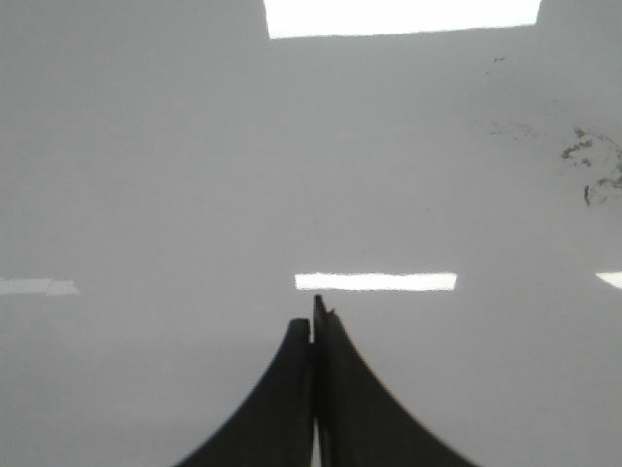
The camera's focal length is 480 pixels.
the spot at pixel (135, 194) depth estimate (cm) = 35.7
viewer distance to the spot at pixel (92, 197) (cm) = 35.9
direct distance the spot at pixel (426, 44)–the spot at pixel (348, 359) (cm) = 32.6
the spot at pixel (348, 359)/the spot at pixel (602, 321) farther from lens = spot at pixel (602, 321)
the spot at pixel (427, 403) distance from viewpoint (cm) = 32.2
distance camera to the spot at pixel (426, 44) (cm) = 36.3
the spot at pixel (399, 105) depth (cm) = 35.6
